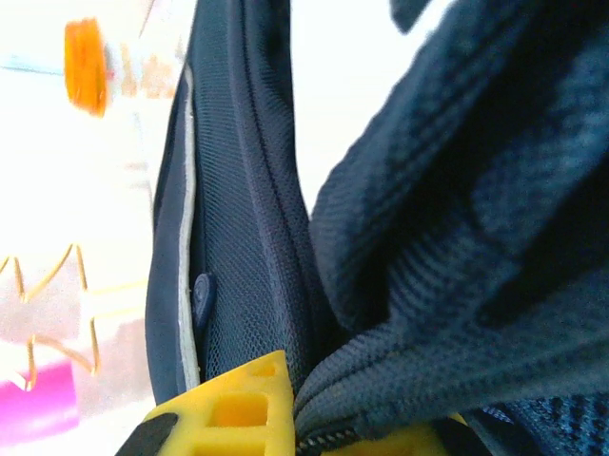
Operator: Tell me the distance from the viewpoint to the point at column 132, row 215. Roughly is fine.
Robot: The point at column 132, row 215 sits 65 centimeters from the camera.
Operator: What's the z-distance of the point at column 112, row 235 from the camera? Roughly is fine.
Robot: The z-distance from the camera to the point at column 112, row 235 is 63 centimeters.
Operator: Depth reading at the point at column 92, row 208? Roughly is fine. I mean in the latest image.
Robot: The distance between the lens and the point at column 92, row 208 is 62 centimeters.
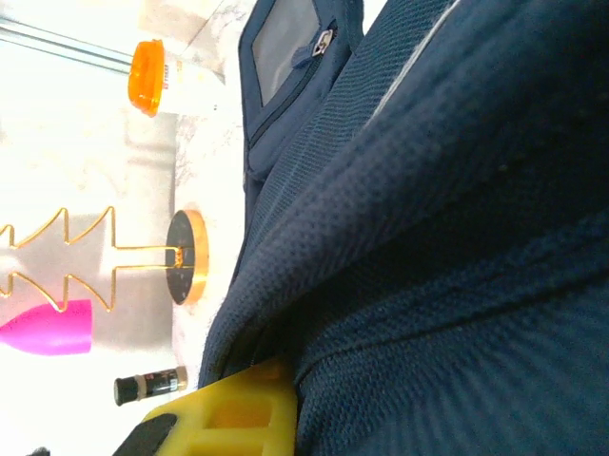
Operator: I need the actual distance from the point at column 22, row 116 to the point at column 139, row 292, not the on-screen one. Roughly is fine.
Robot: The estimated distance from the point at column 139, row 292 to the point at column 22, row 116 is 37 centimeters.
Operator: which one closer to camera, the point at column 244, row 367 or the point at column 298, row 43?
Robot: Between the point at column 244, row 367 and the point at column 298, row 43, the lens is nearest to the point at column 244, row 367.
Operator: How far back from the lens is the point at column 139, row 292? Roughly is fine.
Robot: In this image, the depth of the point at column 139, row 292 is roughly 73 centimeters.
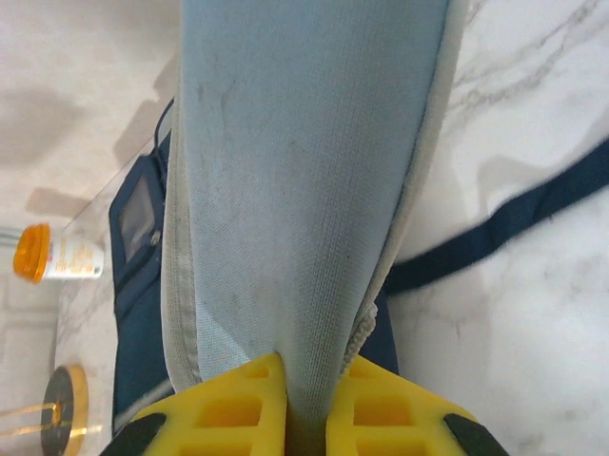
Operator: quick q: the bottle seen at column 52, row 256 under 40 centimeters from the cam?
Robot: no
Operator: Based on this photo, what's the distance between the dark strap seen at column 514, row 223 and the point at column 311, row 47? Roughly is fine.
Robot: The dark strap seen at column 514, row 223 and the point at column 311, row 47 sit about 20 centimeters from each other.
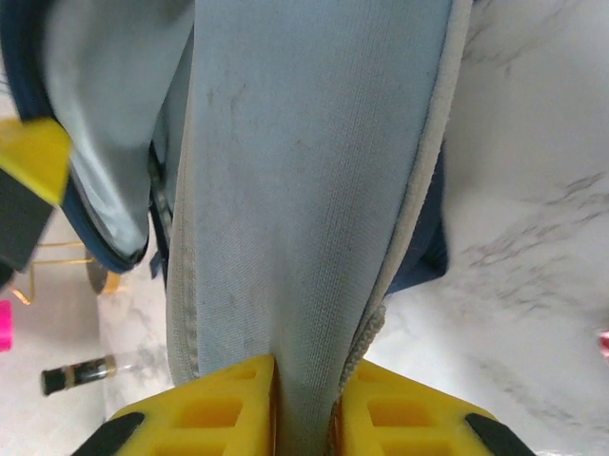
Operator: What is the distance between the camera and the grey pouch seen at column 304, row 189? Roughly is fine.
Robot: Seen from the camera, the grey pouch seen at column 304, row 189 lies at a depth of 8 centimeters.
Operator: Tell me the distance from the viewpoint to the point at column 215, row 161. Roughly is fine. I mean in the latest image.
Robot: The point at column 215, row 161 sits 11 centimeters from the camera.
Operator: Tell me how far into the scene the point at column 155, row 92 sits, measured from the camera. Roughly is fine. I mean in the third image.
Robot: Relative to the camera, the point at column 155, row 92 sits at a depth of 52 centimeters.
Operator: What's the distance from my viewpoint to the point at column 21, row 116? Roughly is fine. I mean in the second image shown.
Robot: The point at column 21, row 116 lies at roughly 63 centimeters from the camera.
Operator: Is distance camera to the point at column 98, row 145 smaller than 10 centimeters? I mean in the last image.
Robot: no
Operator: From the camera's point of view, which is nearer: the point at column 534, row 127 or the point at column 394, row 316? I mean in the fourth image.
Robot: Of the point at column 534, row 127 and the point at column 394, row 316, the shallower in depth is the point at column 534, row 127.
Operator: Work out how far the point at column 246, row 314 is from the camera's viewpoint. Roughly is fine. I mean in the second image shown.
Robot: The range from the camera to the point at column 246, row 314 is 7 centimeters.
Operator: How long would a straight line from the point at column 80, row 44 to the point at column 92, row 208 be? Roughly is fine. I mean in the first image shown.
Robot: Going straight from the point at column 80, row 44 to the point at column 92, row 208 covers 32 centimeters.
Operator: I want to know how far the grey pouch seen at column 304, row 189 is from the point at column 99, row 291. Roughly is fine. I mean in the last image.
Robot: Measured in 3D, the distance from the grey pouch seen at column 304, row 189 to the point at column 99, row 291 is 68 centimeters.
